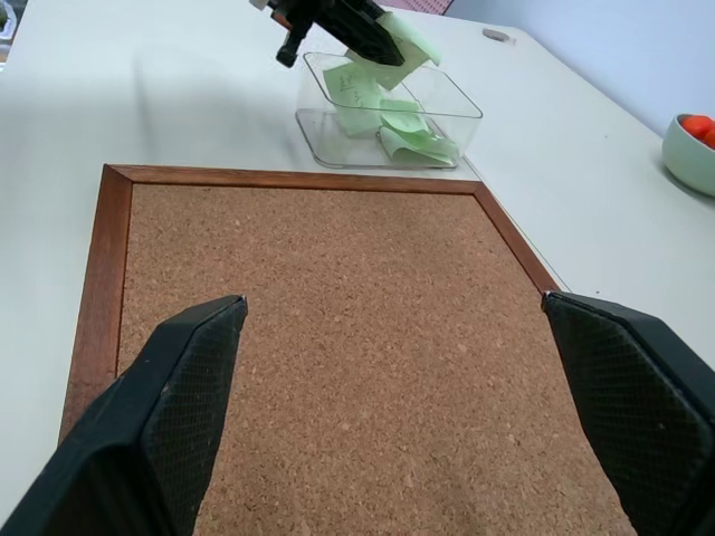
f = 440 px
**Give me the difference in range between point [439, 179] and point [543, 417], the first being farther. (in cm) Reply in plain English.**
From the camera, point [439, 179] is more distant than point [543, 417] by 14.1 centimetres.

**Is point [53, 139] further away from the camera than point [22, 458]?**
Yes

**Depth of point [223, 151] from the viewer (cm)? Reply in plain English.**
The distance from the camera to point [223, 151] comes out to 33.4 centimetres.

